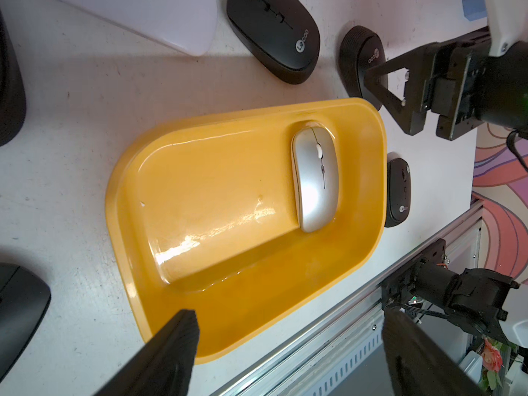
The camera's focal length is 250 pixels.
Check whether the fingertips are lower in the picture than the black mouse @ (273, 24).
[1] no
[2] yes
[2] yes

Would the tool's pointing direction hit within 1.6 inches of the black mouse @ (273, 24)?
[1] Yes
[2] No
[2] No

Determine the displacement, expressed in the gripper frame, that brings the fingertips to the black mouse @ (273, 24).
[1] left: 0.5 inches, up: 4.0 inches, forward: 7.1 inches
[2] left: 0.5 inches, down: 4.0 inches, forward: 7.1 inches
[1] left: 0.5 inches, up: 4.0 inches, forward: 7.1 inches

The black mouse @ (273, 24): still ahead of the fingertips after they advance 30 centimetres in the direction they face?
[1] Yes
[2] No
[2] No

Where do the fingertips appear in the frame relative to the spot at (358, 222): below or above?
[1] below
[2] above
[1] below

